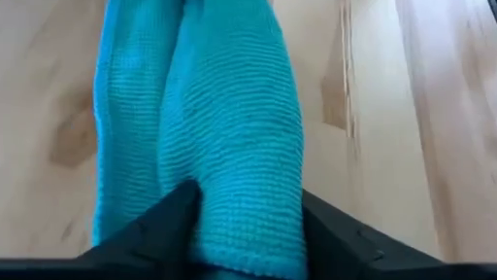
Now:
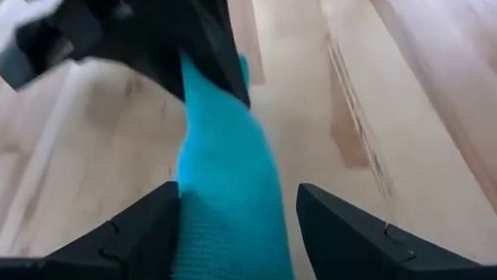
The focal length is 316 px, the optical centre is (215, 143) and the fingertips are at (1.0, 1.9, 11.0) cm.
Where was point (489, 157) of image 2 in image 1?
[440, 152]
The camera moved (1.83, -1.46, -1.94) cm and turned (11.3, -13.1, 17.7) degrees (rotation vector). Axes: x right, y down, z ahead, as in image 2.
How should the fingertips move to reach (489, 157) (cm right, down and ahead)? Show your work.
Match in image 1: (440, 152)
Lens distortion: small
Without the rotation = (440, 152) rotated by (-11.3, 13.1, -17.7) degrees = (573, 125)
Shift in x = 573 − 489 = 84 px
Pixels from centre = 573 − 215 = 358 px
Depth = (focal length × move right − pixels from centre × move ahead) / shift = (316 × 1.83 − 358 × (-1.94)) / 84 = (578.28 − (-694.52)) / 84 = 1272.8 / 84 = 15.2 cm
Right of the camera ≈ 13.4 cm
Down from the camera ≈ 0.7 cm
Offset = (right, down, depth) − fingertips = (13.4, 0.7, 15.2) − (1.0, 1.9, 11.0) = (12.4, -1.2, 4.2) cm
Between the fingers? no
